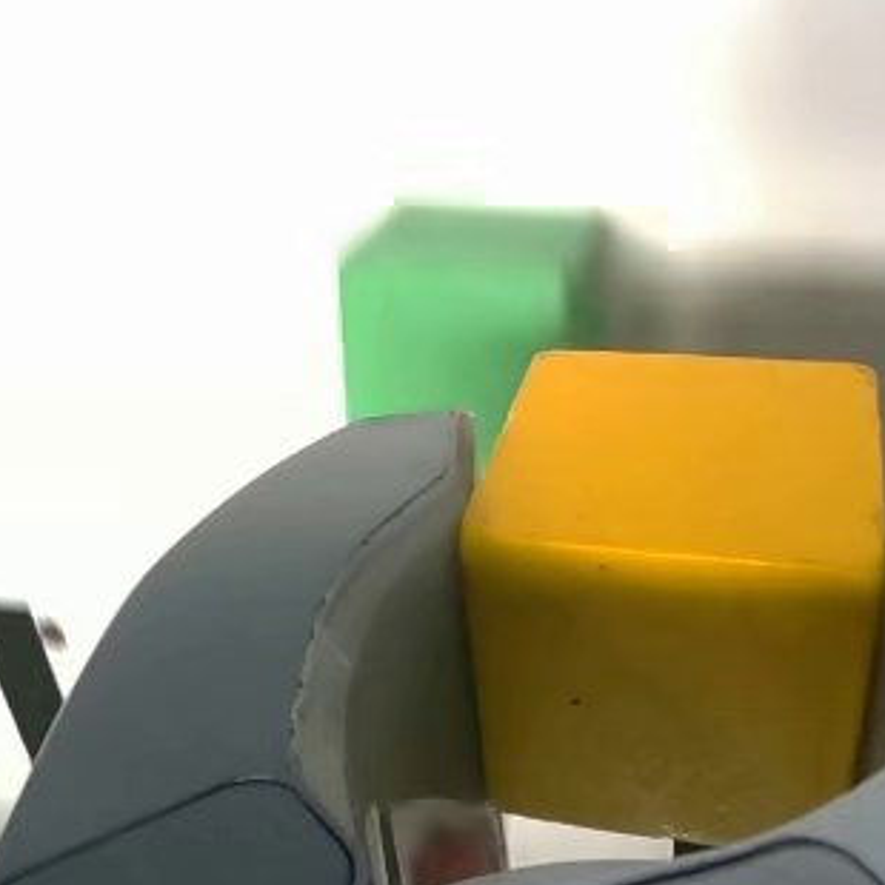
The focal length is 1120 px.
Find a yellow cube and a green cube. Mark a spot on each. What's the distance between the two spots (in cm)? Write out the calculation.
Yellow cube: at (672, 540), depth: about 9.9 cm
Green cube: at (458, 295), depth: about 18.2 cm
Offset in the image plane: about 4.4 cm
Depth offset = 18.2 - 9.9 = 8.3 cm
Total distance = sqrt(offset in the image plane^2 + depth offset^2) = sqrt(4.4^2 + 8.3^2) = 9.4 cm
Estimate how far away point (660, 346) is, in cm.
22.2
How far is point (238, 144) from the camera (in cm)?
22.1
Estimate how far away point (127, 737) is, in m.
0.079
